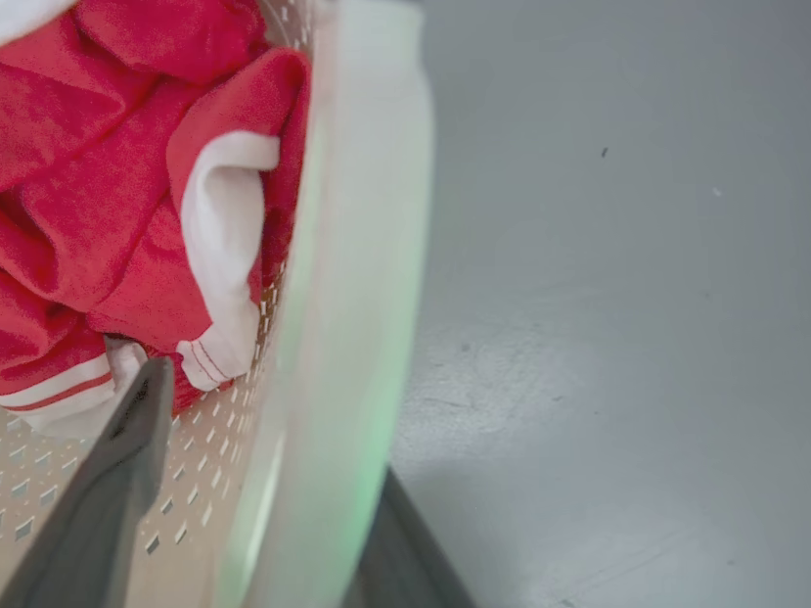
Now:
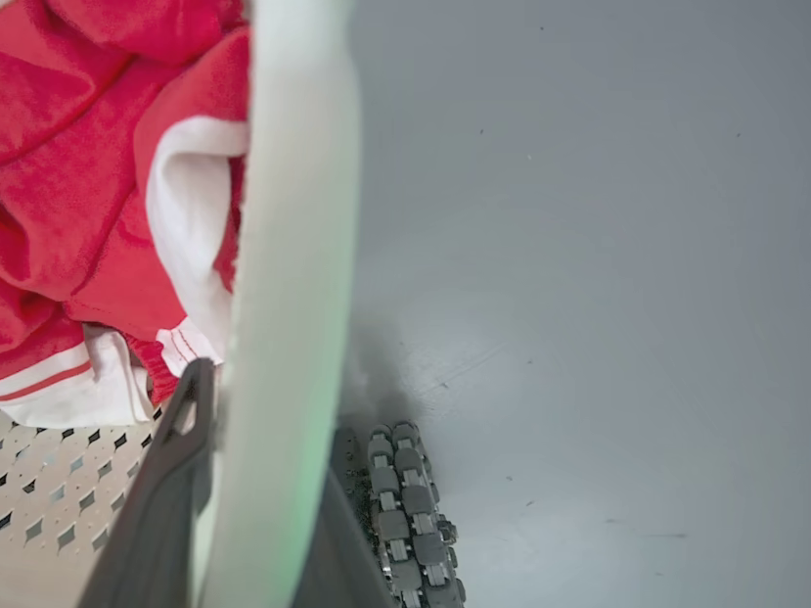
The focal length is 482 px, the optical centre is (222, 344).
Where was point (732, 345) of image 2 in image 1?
out of view
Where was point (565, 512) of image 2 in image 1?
out of view
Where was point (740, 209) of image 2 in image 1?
out of view
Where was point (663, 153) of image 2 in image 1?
out of view
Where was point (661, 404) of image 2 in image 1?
out of view
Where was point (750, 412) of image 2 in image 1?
out of view
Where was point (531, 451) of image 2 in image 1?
out of view
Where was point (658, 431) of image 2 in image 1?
out of view
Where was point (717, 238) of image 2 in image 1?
out of view
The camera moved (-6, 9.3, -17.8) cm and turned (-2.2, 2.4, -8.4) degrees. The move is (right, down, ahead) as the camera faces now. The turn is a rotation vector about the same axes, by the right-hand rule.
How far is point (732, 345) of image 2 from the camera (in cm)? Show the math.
Match in image 1: out of view, so can't triangulate
Depth ≈ 35.0 cm
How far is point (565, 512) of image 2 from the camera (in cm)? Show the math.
Match in image 1: out of view, so can't triangulate
Depth ≈ 43.9 cm
